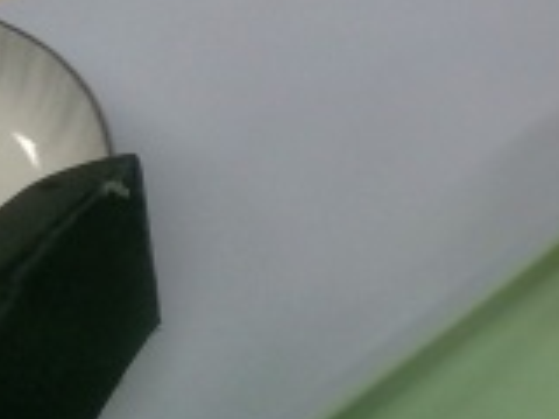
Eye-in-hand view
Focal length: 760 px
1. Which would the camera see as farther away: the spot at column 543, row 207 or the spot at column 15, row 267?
The spot at column 543, row 207.
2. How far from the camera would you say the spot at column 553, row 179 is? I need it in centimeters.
24.4 cm.
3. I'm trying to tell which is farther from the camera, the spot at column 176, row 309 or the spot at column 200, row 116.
The spot at column 200, row 116.
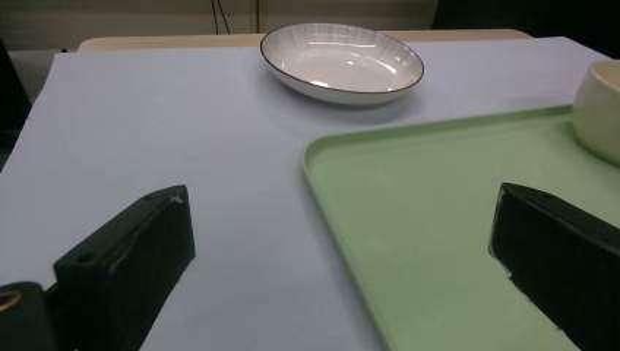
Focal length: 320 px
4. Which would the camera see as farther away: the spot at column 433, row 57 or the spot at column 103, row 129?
The spot at column 433, row 57.
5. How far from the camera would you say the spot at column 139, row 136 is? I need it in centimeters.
26.2 cm.
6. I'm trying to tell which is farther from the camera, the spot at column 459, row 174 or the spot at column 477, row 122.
The spot at column 477, row 122.
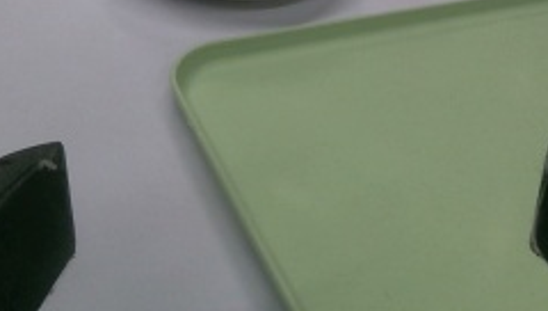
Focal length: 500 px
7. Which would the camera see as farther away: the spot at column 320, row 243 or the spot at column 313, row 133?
The spot at column 313, row 133.
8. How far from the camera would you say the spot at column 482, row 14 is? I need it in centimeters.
35.2 cm.
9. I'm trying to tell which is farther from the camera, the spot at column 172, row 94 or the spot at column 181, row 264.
The spot at column 172, row 94.
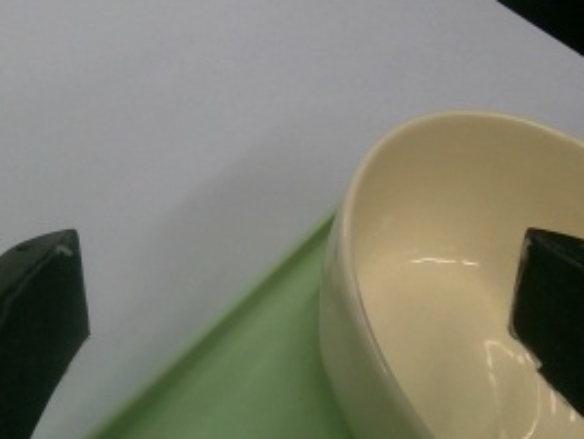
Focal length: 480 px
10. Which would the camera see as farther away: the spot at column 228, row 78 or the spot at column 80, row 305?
The spot at column 228, row 78.
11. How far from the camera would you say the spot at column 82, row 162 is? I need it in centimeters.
17.4 cm.
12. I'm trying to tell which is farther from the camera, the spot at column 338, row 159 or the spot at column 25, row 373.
The spot at column 338, row 159.
